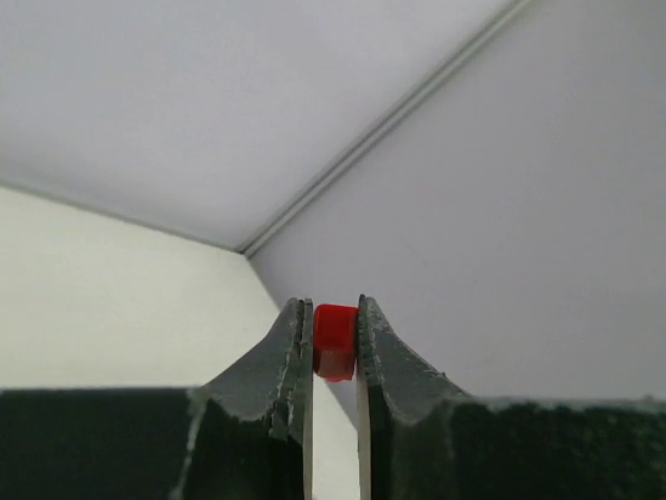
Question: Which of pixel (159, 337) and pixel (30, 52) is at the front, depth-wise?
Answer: pixel (30, 52)

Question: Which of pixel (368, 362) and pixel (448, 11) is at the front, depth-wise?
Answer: pixel (368, 362)

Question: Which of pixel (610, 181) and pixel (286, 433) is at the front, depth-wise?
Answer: pixel (286, 433)

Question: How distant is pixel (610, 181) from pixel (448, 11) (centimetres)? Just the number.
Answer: 40.6

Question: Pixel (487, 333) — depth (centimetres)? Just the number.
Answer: 83.1

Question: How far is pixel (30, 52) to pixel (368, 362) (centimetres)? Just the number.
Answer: 57.1

